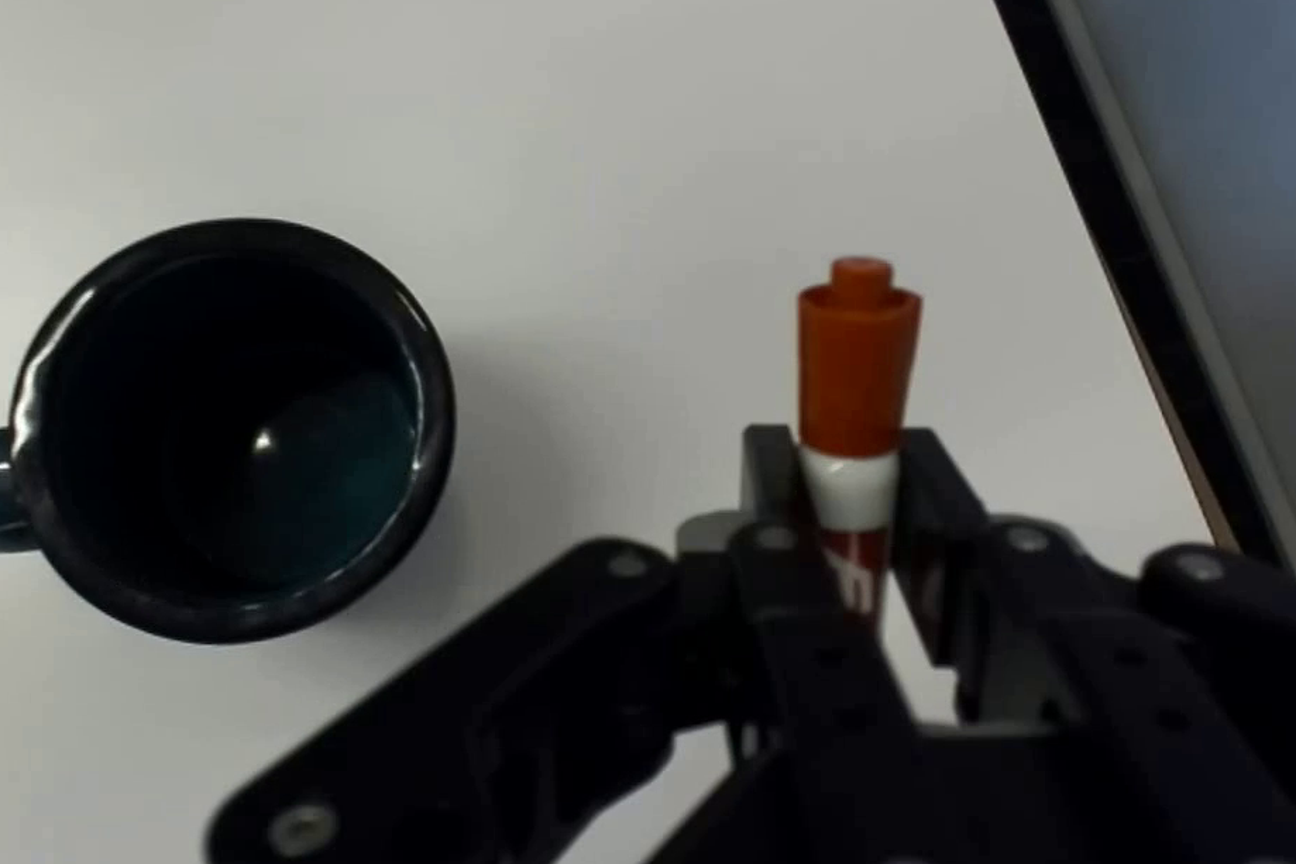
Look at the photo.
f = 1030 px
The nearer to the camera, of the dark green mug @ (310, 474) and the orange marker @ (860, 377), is the orange marker.
